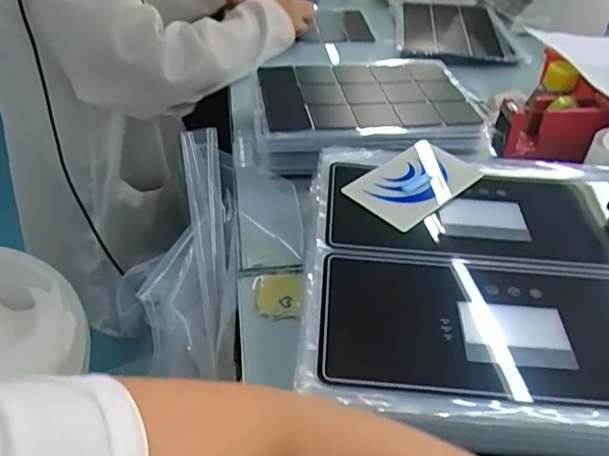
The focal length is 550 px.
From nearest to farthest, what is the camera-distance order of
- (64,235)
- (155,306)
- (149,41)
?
(155,306)
(149,41)
(64,235)

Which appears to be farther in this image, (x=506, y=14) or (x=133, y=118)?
(x=506, y=14)

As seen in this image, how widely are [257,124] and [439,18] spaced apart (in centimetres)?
67.5

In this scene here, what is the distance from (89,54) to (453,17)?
735 millimetres

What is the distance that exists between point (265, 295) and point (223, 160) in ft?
0.56

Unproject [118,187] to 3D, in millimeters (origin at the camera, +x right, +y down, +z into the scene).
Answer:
(-327, -71, 957)

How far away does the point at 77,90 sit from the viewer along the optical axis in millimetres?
853

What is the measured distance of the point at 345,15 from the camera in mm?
1229

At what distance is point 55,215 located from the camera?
1.45 m

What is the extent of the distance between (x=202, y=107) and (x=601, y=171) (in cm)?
57.2

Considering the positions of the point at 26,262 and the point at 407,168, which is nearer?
the point at 407,168

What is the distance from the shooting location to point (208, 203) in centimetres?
60.5

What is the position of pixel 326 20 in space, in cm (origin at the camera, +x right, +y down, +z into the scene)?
(4.9, -46.2, 121.2)

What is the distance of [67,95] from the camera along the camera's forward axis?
886 mm

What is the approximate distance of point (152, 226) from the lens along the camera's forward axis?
1014 millimetres

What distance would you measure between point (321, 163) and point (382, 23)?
73.4 cm

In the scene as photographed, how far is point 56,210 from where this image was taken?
4.753 feet

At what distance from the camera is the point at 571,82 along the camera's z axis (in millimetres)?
711

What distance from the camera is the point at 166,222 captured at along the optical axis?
100.1 centimetres

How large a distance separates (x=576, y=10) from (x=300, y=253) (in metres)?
0.72

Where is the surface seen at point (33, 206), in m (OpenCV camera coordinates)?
(-0.737, -0.058, 1.483)

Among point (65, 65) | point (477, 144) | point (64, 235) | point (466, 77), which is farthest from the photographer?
point (64, 235)

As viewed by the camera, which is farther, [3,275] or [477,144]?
[3,275]
